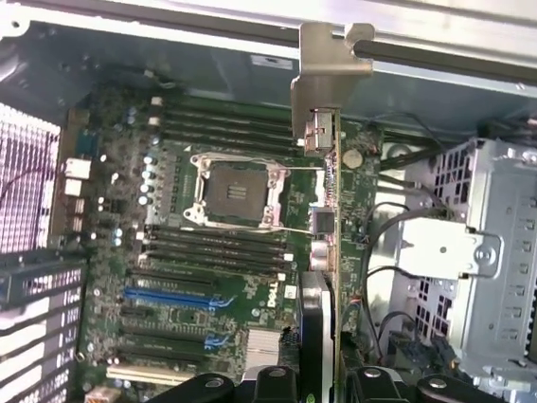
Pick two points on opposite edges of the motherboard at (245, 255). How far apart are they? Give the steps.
True span ~ 28.9 cm
Endpoints: (79, 235), (359, 270)
Apparent span = sqrt((359 - 79)**2 + (270 - 235)**2) = 282 px
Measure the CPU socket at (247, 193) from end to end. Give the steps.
True span ~ 8.6 cm
Endpoints: (195, 187), (279, 198)
Apparent span = sqrt((279 - 195)**2 + (198 - 187)**2) = 85 px
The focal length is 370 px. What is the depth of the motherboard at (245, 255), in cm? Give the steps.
Distance = focal length * true span / apparent span = 370 * 28.9 / 282 = 37.9 cm
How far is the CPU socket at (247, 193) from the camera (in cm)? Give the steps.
Distance = focal length * true span / apparent span = 370 * 8.6 / 85 = 37.4 cm
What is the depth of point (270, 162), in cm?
38.3
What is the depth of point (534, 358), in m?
0.314
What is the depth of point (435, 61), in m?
0.240
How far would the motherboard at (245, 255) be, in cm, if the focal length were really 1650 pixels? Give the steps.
Distance = focal length * true span / apparent span = 1650 * 28.9 / 282 = 169.1 cm
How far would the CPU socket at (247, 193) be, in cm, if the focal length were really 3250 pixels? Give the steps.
Distance = focal length * true span / apparent span = 3250 * 8.6 / 85 = 328.8 cm
